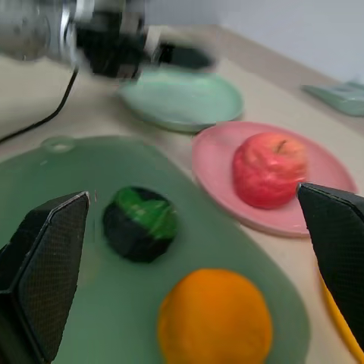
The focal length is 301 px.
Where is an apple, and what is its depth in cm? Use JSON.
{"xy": [269, 168], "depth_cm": 28.7}
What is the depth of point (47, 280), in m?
0.067
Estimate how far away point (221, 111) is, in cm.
46.3
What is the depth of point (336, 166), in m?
0.373
